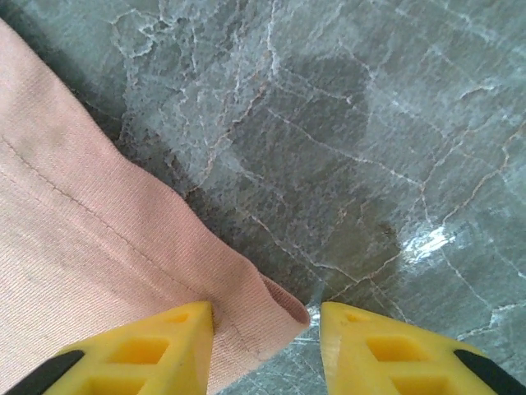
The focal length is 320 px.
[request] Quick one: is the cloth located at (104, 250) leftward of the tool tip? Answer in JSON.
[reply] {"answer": true}
